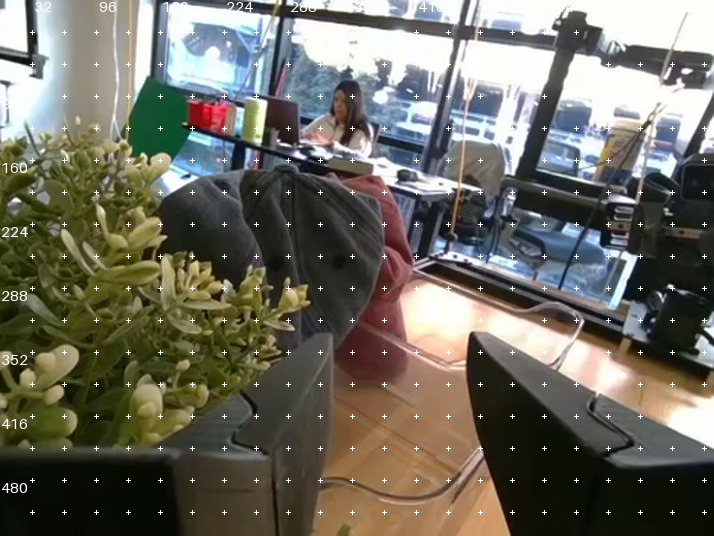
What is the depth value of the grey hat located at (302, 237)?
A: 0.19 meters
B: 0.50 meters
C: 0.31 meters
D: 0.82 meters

C

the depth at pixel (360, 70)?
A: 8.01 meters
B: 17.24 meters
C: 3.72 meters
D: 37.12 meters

C

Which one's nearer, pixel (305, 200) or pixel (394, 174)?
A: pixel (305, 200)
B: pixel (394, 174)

A

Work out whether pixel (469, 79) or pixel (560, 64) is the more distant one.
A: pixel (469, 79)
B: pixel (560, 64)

A

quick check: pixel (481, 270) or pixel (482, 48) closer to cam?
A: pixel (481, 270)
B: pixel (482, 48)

A

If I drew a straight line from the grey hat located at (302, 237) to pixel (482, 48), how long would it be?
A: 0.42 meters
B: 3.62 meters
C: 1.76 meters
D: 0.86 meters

B

